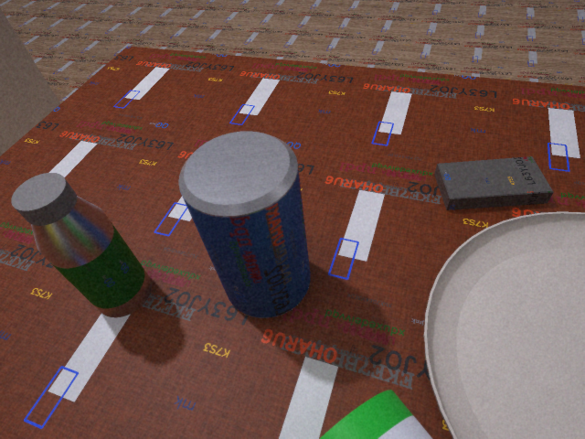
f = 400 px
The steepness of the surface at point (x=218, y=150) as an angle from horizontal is 0 degrees.
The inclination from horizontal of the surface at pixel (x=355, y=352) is 0 degrees.
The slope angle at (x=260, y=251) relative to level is 90 degrees.
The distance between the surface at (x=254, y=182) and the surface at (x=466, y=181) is 0.212 m.
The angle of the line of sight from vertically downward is 40 degrees.
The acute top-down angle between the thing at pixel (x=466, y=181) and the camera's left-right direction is 0 degrees.
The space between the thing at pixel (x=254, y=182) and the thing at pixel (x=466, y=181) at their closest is 0.128 m.
